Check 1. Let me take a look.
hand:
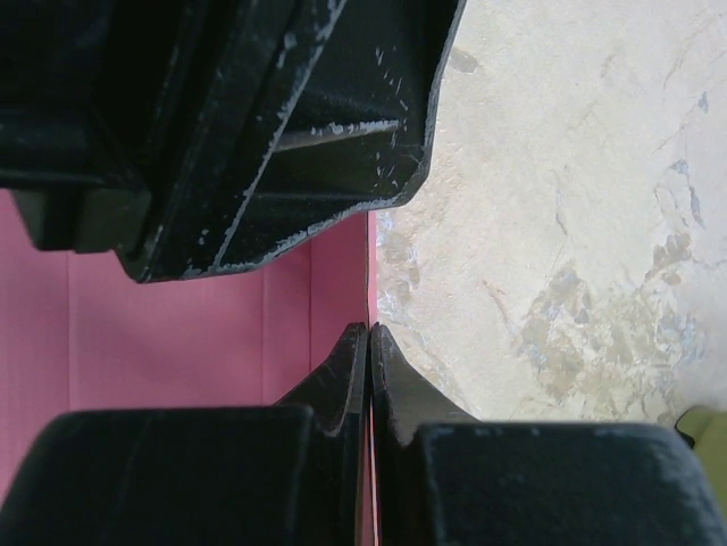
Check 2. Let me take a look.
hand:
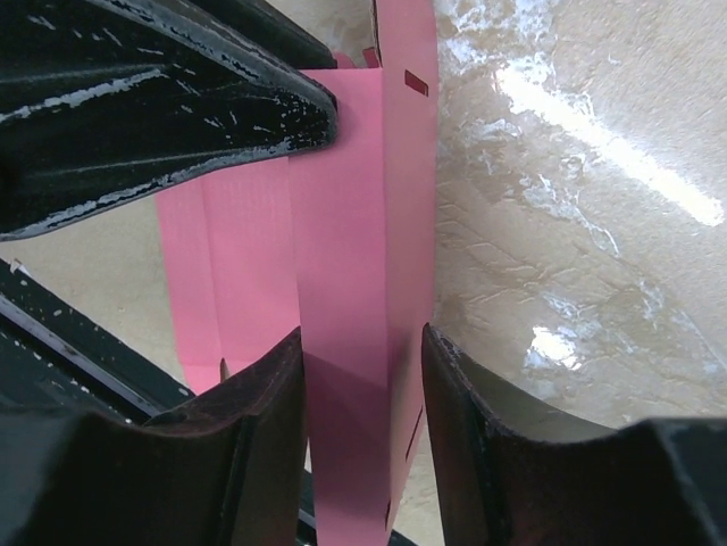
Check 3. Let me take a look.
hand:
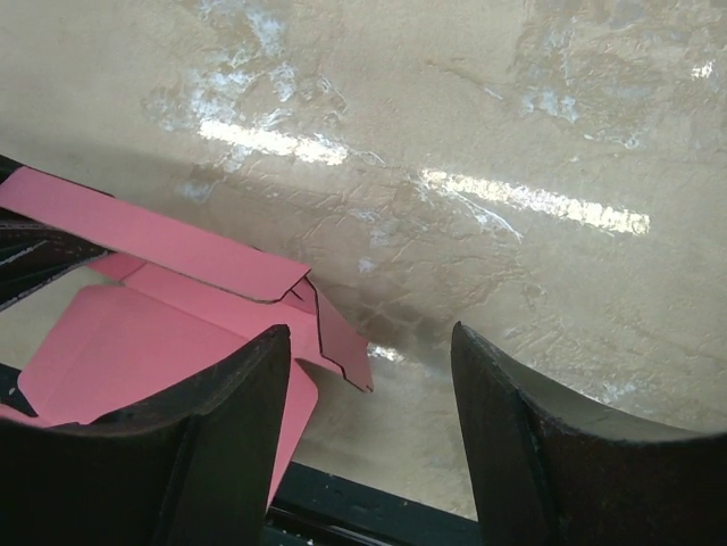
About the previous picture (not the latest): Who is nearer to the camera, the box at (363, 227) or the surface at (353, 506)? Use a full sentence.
Looking at the box at (363, 227) and the surface at (353, 506), the camera sits closer to the box at (363, 227).
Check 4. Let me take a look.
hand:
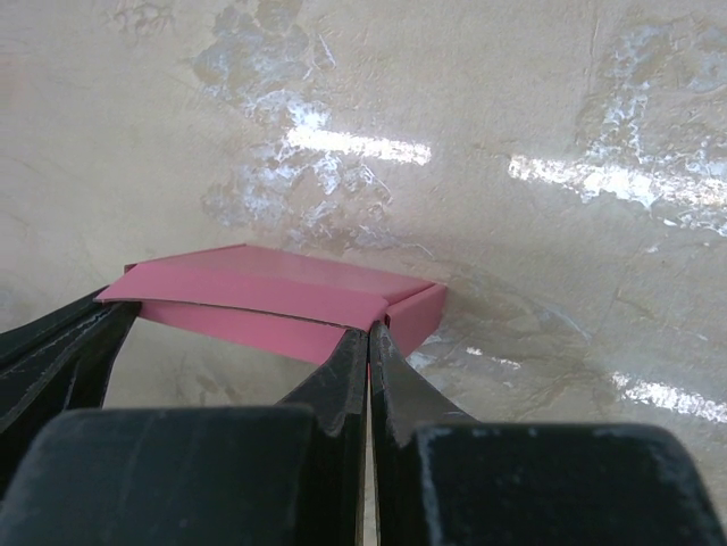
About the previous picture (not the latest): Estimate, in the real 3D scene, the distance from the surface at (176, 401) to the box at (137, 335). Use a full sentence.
The vector from the surface at (176, 401) to the box at (137, 335) has a length of 7.0 inches.
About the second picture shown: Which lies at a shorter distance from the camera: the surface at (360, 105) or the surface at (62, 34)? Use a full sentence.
Comparing the surface at (360, 105) and the surface at (62, 34), the smaller distance from the camera belongs to the surface at (62, 34).
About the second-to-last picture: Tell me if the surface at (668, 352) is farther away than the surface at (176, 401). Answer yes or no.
Yes
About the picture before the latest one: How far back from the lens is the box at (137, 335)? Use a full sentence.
The box at (137, 335) appears at a camera distance of 9.3 inches.
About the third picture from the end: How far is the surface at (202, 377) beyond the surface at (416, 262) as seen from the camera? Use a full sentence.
Depth-wise, the surface at (202, 377) exceeds the surface at (416, 262) by 3.1 inches.
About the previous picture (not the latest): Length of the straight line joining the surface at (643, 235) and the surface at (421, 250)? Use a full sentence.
Measured point to point, the surface at (643, 235) and the surface at (421, 250) are 4.4 inches apart.
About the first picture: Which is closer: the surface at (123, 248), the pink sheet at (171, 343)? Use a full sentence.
For the surface at (123, 248) versus the pink sheet at (171, 343), closer to the camera is the surface at (123, 248).
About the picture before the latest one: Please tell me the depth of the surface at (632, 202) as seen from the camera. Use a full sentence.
The camera is separated from the surface at (632, 202) by 8.8 inches.
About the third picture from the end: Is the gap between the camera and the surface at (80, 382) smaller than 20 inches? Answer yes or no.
Yes
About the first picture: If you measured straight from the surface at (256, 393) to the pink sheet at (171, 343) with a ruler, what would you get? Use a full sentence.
Taking depth into account, the surface at (256, 393) and the pink sheet at (171, 343) are 1.8 inches apart.
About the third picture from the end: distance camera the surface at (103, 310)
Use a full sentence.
Seen from the camera, the surface at (103, 310) lies at a depth of 9.5 inches.
